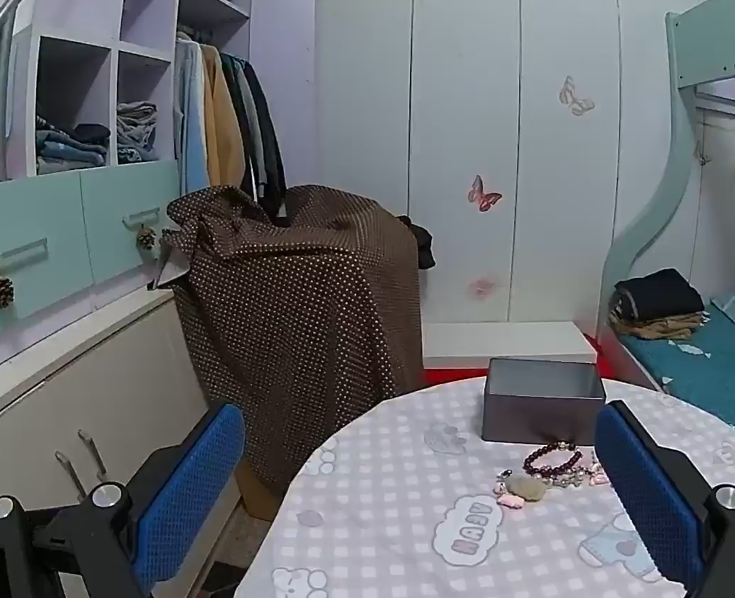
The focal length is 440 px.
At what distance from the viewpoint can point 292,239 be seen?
94.8 cm

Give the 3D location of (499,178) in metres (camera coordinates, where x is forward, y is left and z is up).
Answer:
(1.472, -0.469, 0.432)

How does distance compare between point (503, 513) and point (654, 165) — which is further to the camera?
point (654, 165)

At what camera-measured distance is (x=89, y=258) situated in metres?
0.766

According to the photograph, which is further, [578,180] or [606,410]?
[578,180]

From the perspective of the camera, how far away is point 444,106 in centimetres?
142.2

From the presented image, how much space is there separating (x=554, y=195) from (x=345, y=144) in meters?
0.787

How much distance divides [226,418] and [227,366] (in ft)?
3.225

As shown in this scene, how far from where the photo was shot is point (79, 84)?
764mm

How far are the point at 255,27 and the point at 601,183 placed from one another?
1.412 m

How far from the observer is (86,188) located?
0.736m

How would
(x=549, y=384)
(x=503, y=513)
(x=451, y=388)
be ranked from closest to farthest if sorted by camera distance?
(x=503, y=513) < (x=549, y=384) < (x=451, y=388)

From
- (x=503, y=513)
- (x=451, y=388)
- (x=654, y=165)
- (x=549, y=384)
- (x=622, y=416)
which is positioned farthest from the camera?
(x=654, y=165)

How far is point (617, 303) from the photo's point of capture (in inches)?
55.78

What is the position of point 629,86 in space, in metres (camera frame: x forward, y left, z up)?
(1.261, -0.953, 0.791)

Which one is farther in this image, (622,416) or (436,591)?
(436,591)

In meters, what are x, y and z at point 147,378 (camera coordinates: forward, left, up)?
(0.834, 0.472, -0.171)

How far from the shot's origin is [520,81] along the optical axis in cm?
134.3

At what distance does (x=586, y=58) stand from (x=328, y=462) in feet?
5.132

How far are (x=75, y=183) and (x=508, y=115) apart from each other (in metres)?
1.356

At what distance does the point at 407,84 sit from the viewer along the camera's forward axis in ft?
4.647

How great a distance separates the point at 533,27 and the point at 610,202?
72.3 centimetres

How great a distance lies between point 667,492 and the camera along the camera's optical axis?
64 millimetres
